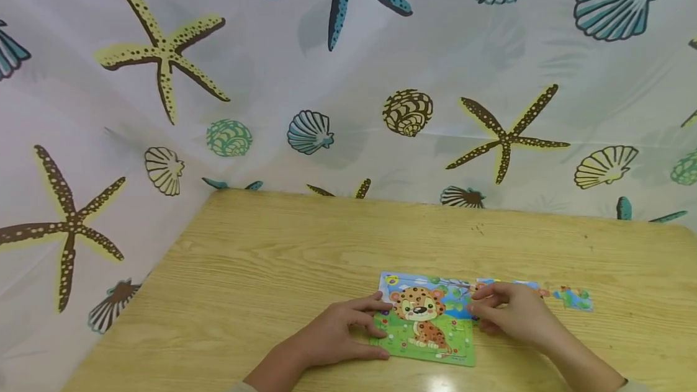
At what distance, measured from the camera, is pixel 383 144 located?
0.603m

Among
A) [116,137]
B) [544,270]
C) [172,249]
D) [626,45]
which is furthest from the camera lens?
[172,249]

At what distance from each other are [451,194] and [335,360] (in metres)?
0.408

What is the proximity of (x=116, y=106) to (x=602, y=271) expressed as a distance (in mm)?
825

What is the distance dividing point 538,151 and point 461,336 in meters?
0.364

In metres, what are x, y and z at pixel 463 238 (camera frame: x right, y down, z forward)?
(0.221, 0.091, 0.620)

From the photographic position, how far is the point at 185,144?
2.005ft

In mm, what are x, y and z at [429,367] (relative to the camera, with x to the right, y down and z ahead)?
(111, 261, 442)

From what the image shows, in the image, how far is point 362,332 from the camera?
0.473 metres

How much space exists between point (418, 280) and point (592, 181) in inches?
15.21

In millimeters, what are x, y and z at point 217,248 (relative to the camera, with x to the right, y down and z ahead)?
(-238, 107, 620)

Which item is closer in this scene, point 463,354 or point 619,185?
point 463,354

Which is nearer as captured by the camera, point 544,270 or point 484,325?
point 484,325

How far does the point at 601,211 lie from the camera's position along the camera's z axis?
0.633 metres

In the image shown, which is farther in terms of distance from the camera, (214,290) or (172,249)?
(172,249)

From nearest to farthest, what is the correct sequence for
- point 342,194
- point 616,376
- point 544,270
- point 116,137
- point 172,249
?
point 616,376, point 116,137, point 544,270, point 172,249, point 342,194

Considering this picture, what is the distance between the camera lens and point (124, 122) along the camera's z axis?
0.507m

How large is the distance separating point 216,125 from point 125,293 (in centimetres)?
34.0

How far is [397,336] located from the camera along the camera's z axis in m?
0.476

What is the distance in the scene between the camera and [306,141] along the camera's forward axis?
0.603 meters

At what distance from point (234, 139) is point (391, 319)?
463 mm

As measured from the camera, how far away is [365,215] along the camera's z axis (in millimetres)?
678

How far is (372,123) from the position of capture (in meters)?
0.572
